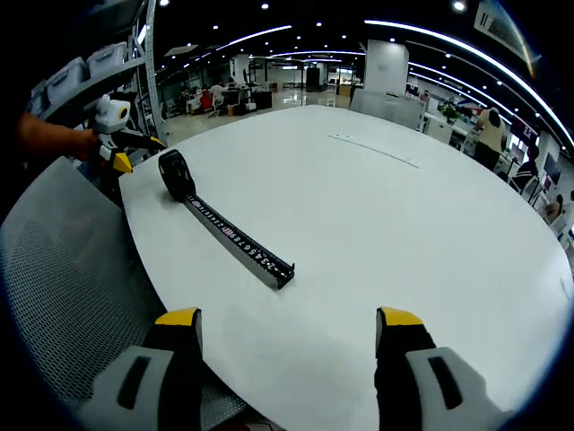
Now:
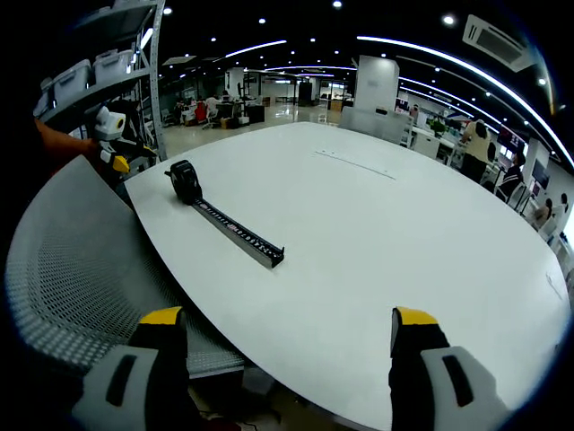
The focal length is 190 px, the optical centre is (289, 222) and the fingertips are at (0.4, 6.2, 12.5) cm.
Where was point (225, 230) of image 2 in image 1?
[220, 235]
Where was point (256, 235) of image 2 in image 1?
[258, 244]
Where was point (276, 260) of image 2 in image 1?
[283, 280]
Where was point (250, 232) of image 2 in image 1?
[250, 239]
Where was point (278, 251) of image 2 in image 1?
[287, 268]
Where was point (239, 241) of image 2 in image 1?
[236, 250]
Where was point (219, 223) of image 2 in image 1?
[213, 225]
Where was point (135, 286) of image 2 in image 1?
[120, 307]
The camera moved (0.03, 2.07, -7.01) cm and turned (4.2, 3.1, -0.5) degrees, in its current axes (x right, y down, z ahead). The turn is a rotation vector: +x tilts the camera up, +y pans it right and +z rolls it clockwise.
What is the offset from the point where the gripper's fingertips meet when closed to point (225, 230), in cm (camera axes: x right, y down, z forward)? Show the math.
Match in image 1: (220, 235)
Lens distortion: small
Corrected for the turn = (220, 235) rotated by (-4.2, -3.1, 0.5) degrees = (207, 249)
Disparity in y = 249 − 230 = 19 px
Pixels from centre = 249 − 222 = 27 px
Depth = (focal length × move down − pixels from centre × move ahead) / disparity = (190 × 2.07 − 27 × (-7.01)) / 19 = (393.3 − (-189.27)) / 19 = 582.57 / 19 = 30.7 cm
Right of the camera ≈ -10.7 cm
Down from the camera ≈ 1.4 cm
From the fingertips = (right, down, depth) − fingertips = (-10.7, 1.4, 30.7) − (0.4, 6.2, 12.5) = (-11.1, -4.8, 18.2) cm
Between the fingers? no
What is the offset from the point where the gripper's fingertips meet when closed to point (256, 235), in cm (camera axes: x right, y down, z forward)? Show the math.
Match in image 1: (258, 244)
Lens distortion: small
Corrected for the turn = (258, 244) rotated by (-4.2, -3.1, 0.5) degrees = (247, 258)
Disparity in y = 258 − 235 = 23 px
Pixels from centre = 258 − 222 = 36 px
Depth = (focal length × move down − pixels from centre × move ahead) / disparity = (190 × 2.07 − 36 × (-7.01)) / 23 = (393.3 − (-252.36)) / 23 = 645.66 / 23 = 28.1 cm
Right of the camera = (x − centre x) × depth / focal length = (256 − 289) × 28.1 / 190 = -4.9 cm
Down from the camera = (y − centre y) × depth / focal length = (235 − 222) × 28.1 / 190 = 1.9 cm
From the fingertips = (right, down, depth) − fingertips = (-4.9, 1.9, 28.1) − (0.4, 6.2, 12.5) = (-5.3, -4.3, 15.6) cm
Between the fingers? no
